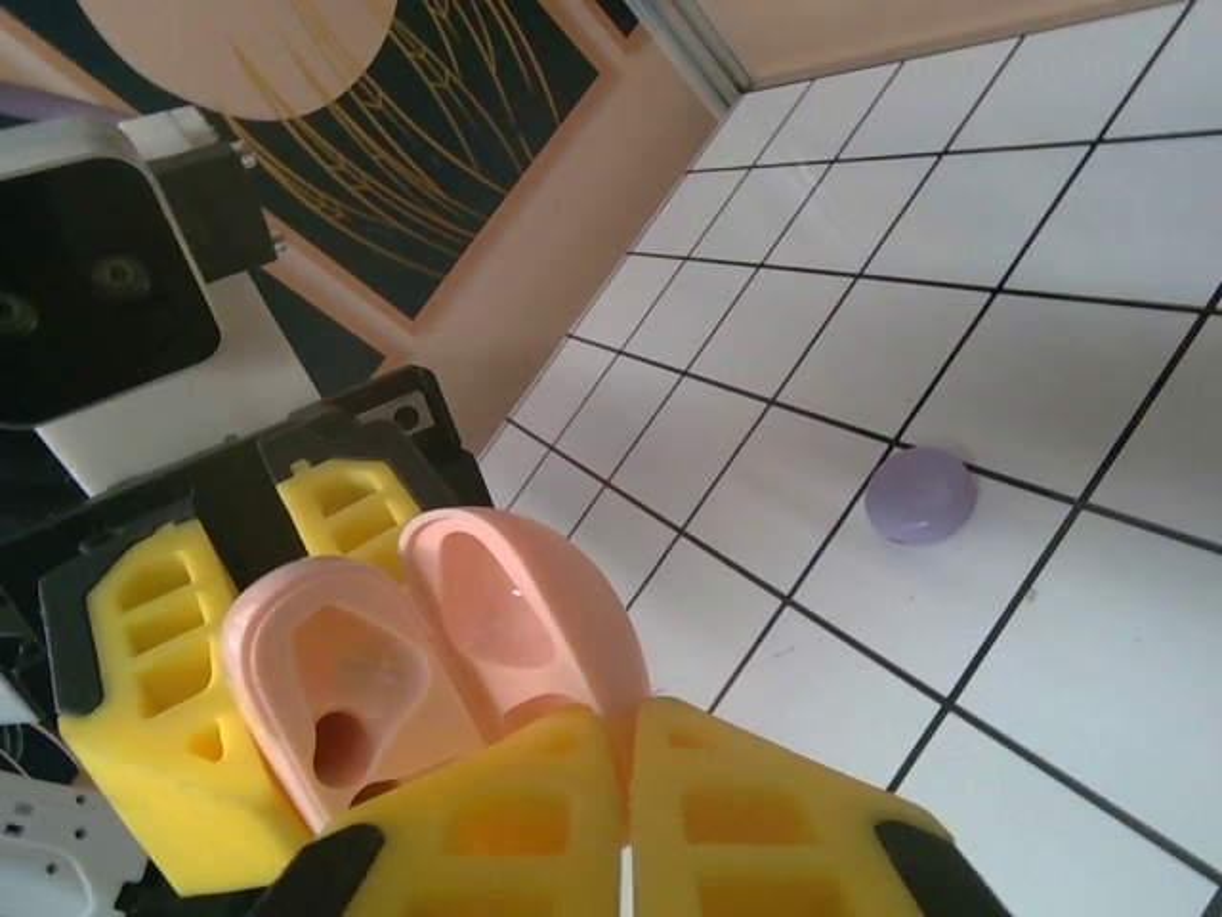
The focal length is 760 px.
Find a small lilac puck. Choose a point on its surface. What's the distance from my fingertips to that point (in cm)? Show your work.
Where the fingertips would meet: at (627, 744), depth ≈ 9.3 cm
Small lilac puck: at (923, 491), depth ≈ 34.8 cm
Ahead = object depth − fingertip depth = 34.8 − 9.3 = 25.5 cm
Right of the fingertips ≈ 14.3 cm
Down from the fingertips ≈ -2.3 cm
Total distance = √(ahead² + right² + down²) = √(25.5² + 14.3² + (-2.3)²) = 29.3 cm
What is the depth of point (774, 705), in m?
0.363
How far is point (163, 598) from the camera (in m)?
0.120
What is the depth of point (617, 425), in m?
0.589
